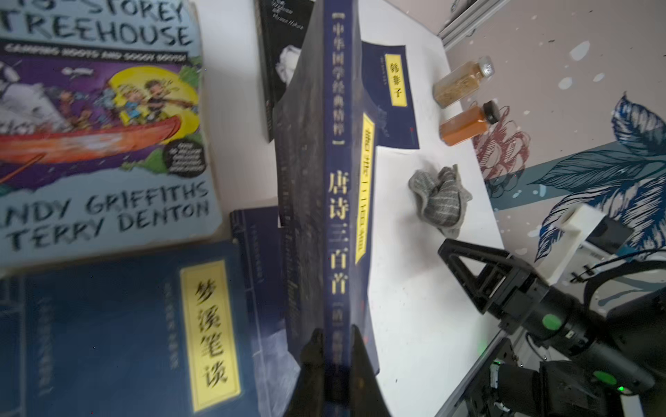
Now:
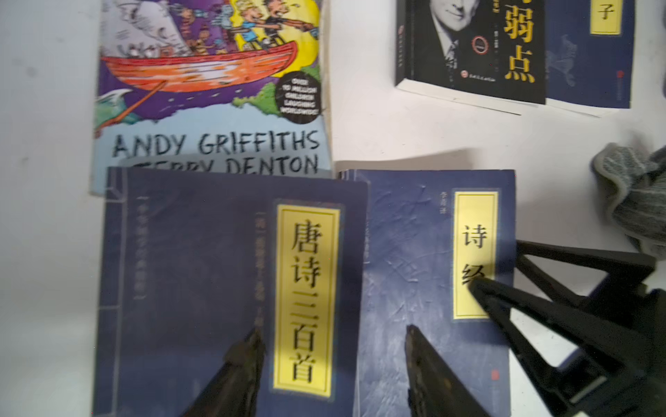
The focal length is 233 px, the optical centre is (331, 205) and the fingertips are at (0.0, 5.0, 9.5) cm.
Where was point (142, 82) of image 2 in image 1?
[14, 156]
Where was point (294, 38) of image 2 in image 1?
[177, 113]
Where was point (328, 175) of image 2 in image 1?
[219, 216]
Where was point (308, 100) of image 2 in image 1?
[194, 159]
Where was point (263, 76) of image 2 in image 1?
[150, 144]
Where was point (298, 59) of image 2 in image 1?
[182, 128]
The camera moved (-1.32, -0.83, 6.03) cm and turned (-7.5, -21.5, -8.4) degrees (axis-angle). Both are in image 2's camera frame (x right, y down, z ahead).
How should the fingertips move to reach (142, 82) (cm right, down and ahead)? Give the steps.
Same point in image 1: (14, 156)
Lens distortion: small
Corrected for the turn = (14, 156) rotated by (7.5, 21.5, 8.4) degrees = (186, 115)
Parallax in x = 186 - 142 = 44 px
Pixels from centre = 186 - 331 = -145 px
Depth = (focal length * move right - pixels from centre * move ahead) / parallax = (233 * (-1.32) - (-145) * 6.03) / 44 = (-307.56 - (-874.35)) / 44 = 566.79 / 44 = 12.9 cm
Right of the camera ≈ -10.5 cm
Down from the camera ≈ -6.4 cm
From the fingertips = (right, down, depth) - fingertips = (-10.5, -6.4, 12.9) - (0.0, 5.0, 9.5) = (-10.5, -11.4, 3.4) cm
Is that point where the fingertips would close? no
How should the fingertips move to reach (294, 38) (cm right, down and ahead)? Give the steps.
Same point in image 1: (177, 113)
Lens distortion: small
Corrected for the turn = (177, 113) rotated by (7.5, 21.5, 8.4) degrees = (291, 78)
Parallax in y = 78 - 38 = 40 px
Pixels from centre = 78 - 205 = -127 px
Depth = (focal length * move down - pixels from centre * move ahead) / parallax = (233 * (-0.83) - (-127) * 6.03) / 40 = (-193.39 - (-765.81)) / 40 = 572.42 / 40 = 14.3 cm
Right of the camera ≈ -2.2 cm
Down from the camera ≈ -9.6 cm
From the fingertips = (right, down, depth) - fingertips = (-2.2, -9.6, 14.3) - (0.0, 5.0, 9.5) = (-2.2, -14.6, 4.8) cm
Is that point where the fingertips would close? no
